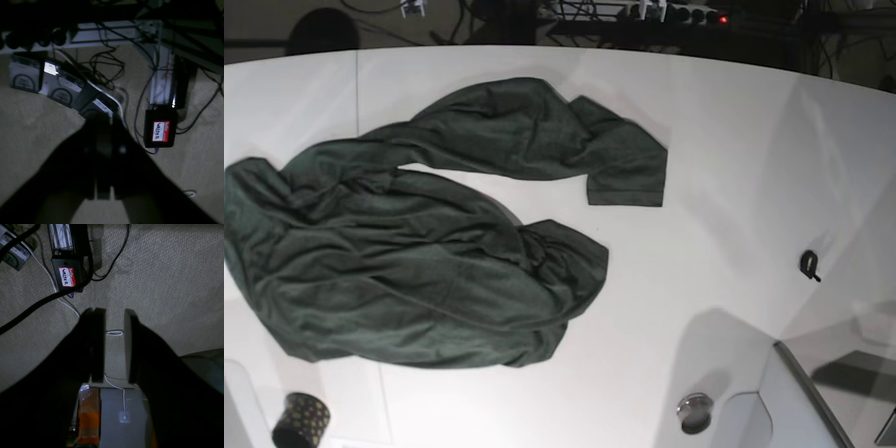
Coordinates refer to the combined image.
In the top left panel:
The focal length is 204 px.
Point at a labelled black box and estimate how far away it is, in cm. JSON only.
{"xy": [161, 129], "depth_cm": 62.4}
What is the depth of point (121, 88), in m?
0.675
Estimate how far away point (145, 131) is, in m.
0.642
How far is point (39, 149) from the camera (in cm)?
80.0
